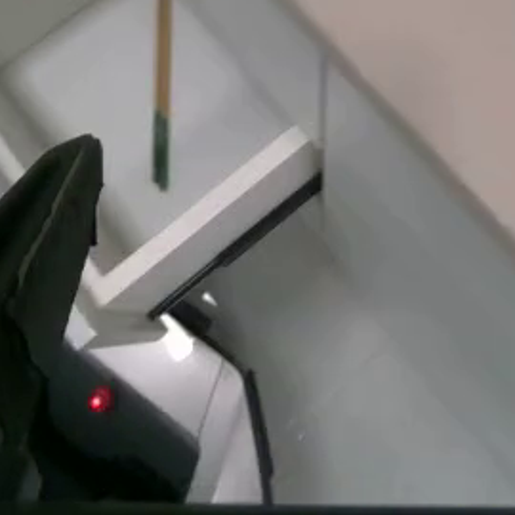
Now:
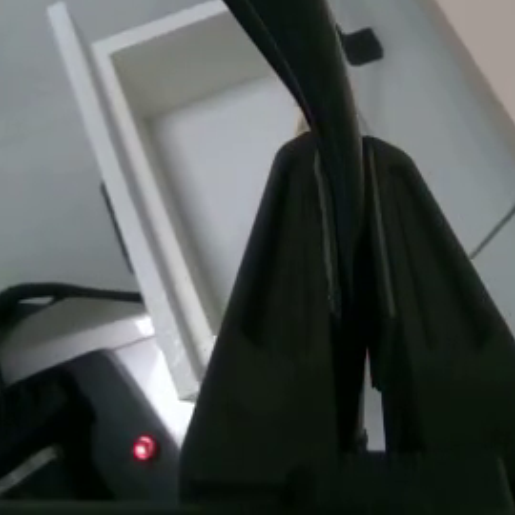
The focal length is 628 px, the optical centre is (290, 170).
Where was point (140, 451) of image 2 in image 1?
[96, 402]
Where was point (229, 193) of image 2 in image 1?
[102, 127]
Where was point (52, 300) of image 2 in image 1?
out of view
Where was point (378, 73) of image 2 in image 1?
out of view
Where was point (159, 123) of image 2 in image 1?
[7, 72]
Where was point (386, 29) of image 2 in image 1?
out of view
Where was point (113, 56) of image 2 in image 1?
out of view
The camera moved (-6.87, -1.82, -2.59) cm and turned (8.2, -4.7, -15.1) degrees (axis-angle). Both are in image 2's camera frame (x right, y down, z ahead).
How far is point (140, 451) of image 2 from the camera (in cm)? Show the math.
In image 1: (96, 402)
Lens distortion: small
With the camera's turn undone = (96, 402) rotated by (-8.2, 4.7, 15.1) degrees = (74, 446)
Parallax in x = 74 - 140 = -66 px
Pixels from centre = 74 - 290 = -216 px
Depth = (focal length * move right - pixels from centre * move ahead) / parallax = (628 * (-6.87) - (-216) * (-2.59)) / (-66) = (-4314.36 - 559.44) / (-66) = -4873.8 / (-66) = 73.8 cm
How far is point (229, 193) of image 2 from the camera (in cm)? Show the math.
In image 1: (102, 127)
Lens distortion: small
With the camera's turn undone = (102, 127) rotated by (-8.2, 4.7, 15.1) degrees = (163, 176)
Parallax in x = 163 - 229 = -66 px
Pixels from centre = 163 - 290 = -127 px
Depth = (focal length * move right - pixels from centre * move ahead) / parallax = (628 * (-6.87) - (-127) * (-2.59)) / (-66) = (-4314.36 - 328.93) / (-66) = -4643.29 / (-66) = 70.4 cm
